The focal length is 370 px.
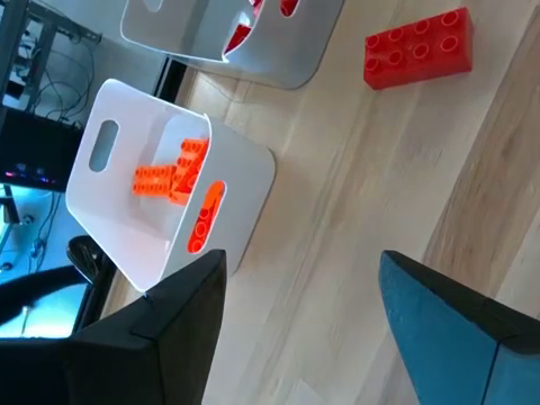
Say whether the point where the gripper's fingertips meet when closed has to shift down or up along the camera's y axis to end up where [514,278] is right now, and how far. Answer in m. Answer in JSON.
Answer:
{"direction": "down", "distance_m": 0.020}

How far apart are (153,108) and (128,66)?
6.732 feet

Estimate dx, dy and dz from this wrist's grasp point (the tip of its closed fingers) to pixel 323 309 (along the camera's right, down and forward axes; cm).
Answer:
(2.6, 5.6, 14.8)

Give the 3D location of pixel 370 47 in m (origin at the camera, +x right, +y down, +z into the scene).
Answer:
(0.066, -0.102, 0.239)

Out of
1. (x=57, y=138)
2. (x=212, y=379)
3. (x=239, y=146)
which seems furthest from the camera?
(x=57, y=138)

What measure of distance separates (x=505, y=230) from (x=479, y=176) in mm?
33

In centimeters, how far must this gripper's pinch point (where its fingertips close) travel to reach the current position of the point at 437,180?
14.7

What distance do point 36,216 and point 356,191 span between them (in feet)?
10.33

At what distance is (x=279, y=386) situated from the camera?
272mm

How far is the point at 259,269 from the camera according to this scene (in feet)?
0.99

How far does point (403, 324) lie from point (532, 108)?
0.17 m

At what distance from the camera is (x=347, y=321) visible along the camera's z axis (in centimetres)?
24.5

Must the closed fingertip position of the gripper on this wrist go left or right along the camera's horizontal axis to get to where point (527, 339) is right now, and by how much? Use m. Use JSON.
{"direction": "right", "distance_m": 0.030}

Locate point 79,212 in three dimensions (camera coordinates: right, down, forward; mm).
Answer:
(-188, 9, 362)

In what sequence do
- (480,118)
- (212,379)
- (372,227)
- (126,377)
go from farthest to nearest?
(212,379)
(372,227)
(480,118)
(126,377)

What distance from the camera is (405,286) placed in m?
0.09

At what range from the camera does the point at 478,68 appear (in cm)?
21.5

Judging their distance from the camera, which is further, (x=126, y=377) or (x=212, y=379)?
(x=212, y=379)

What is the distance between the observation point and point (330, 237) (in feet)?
0.86

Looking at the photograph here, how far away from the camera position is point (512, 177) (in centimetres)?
19.5

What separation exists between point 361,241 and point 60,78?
2881 mm

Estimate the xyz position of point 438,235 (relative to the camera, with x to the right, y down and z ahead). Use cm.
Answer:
(10.1, 2.0, 21.6)

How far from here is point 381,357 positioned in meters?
0.23

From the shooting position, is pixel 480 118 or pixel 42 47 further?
pixel 42 47

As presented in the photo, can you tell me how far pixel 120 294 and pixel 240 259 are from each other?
198 mm

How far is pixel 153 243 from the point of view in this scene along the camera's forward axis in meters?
0.38

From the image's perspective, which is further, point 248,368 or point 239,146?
point 248,368
